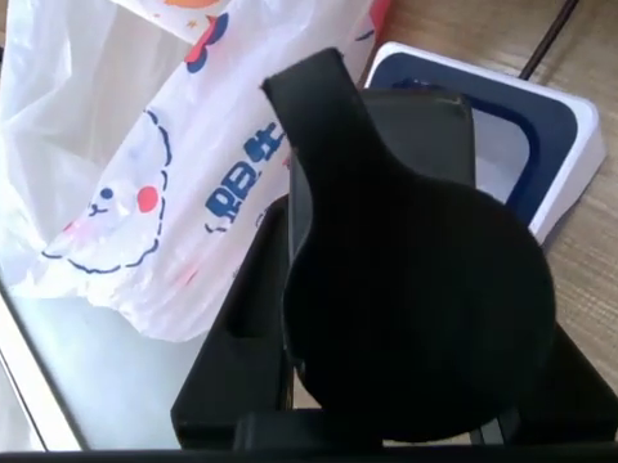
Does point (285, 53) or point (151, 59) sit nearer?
point (285, 53)

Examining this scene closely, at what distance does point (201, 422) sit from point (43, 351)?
231.3 centimetres

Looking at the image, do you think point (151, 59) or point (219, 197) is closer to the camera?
point (219, 197)

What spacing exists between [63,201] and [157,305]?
106 mm

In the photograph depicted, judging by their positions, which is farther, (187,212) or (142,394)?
(142,394)

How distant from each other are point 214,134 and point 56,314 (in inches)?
83.31

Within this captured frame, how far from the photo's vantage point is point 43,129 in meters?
0.274

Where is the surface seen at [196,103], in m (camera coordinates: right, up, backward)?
(-0.050, 0.058, -0.190)

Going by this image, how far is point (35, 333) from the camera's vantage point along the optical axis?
80.51 inches

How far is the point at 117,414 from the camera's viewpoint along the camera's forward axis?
1.614 meters

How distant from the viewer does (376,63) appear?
0.616 feet

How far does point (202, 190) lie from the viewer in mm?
211

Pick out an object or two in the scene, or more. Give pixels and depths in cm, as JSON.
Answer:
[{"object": "scanner", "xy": [560, 122], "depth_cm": 14.6}, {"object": "shopping bag", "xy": [135, 193], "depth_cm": 20.9}]

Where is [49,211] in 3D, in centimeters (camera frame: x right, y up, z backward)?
(-17.2, 1.3, -28.5)

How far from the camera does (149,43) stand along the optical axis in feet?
0.919

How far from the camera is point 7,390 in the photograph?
2.129m

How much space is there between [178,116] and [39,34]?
0.127 meters

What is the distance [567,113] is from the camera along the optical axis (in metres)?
0.145
